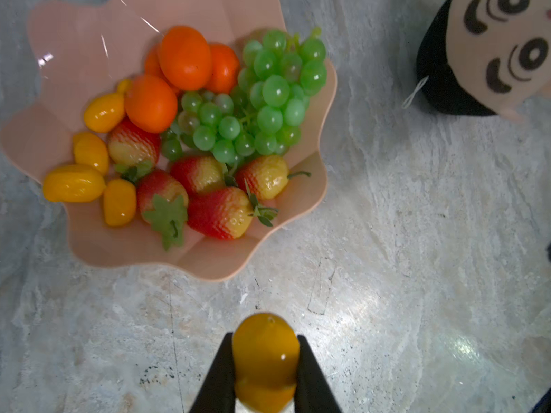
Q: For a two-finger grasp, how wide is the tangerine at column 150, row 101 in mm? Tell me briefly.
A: I'd estimate 41 mm.
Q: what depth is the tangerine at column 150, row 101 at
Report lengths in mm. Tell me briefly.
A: It's roughly 184 mm from the lens.
